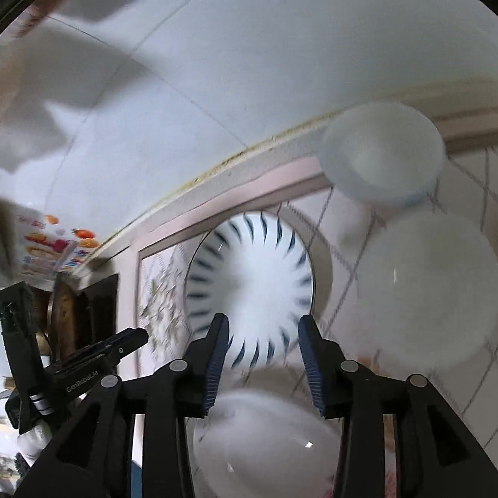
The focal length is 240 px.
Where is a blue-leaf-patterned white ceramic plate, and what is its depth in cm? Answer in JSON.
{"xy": [250, 272], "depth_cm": 28.2}
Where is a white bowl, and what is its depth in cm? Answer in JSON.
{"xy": [382, 153], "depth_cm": 19.4}
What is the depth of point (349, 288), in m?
0.214
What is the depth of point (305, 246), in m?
0.249
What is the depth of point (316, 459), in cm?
16.0
